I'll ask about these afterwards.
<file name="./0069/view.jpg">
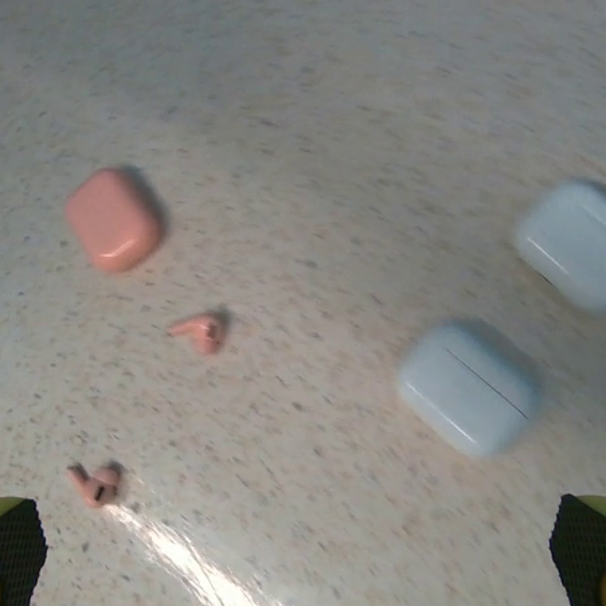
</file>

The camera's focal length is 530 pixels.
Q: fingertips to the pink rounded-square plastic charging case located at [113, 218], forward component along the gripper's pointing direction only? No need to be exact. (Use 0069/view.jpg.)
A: 22 centimeters
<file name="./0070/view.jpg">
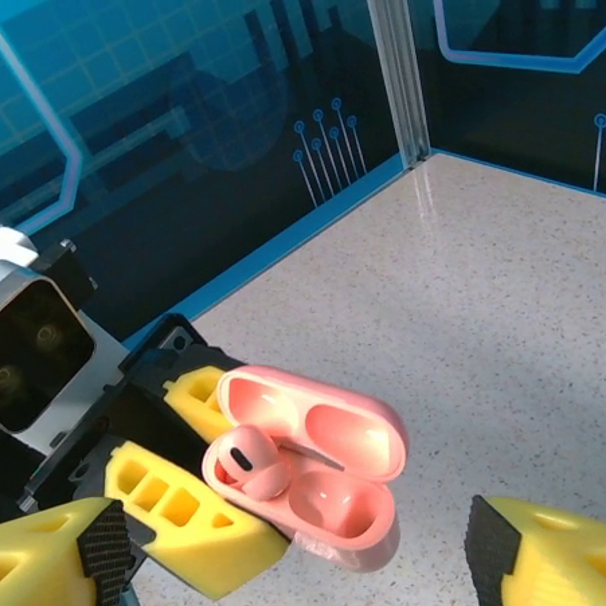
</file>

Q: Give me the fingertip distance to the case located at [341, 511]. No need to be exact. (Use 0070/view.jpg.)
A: 5 centimeters
